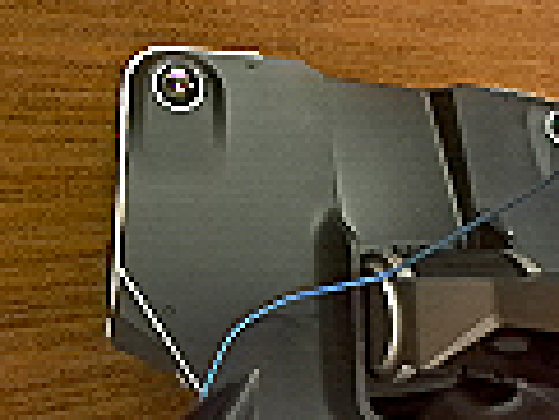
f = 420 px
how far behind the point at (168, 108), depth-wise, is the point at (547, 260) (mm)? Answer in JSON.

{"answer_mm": 92}

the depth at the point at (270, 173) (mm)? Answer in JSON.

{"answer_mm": 459}

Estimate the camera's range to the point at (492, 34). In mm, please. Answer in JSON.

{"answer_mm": 900}

